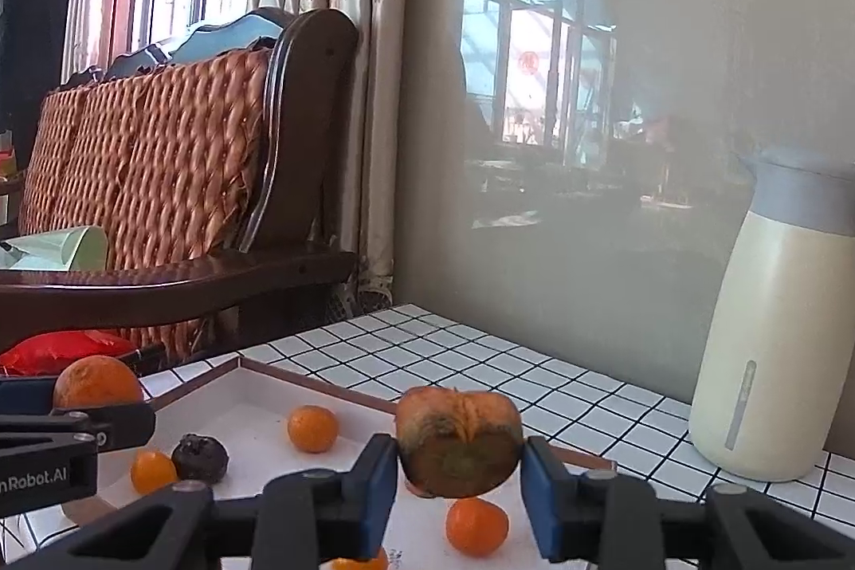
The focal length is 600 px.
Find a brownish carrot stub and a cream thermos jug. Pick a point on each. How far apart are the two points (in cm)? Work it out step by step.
Brownish carrot stub: at (458, 442), depth ≈ 13.6 cm
Cream thermos jug: at (786, 316), depth ≈ 41.3 cm
Difference across the image ≈ 25.3 cm
Depth difference = 41.3 − 13.6 = 27.7 cm
Straight-line distance = √(difference across the image² + depth difference²) = √(25.3² + 27.7²) = 37.5 cm
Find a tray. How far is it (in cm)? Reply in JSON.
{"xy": [241, 402], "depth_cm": 50.2}
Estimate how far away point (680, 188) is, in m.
0.59
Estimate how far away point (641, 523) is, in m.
0.08
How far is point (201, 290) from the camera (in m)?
0.63
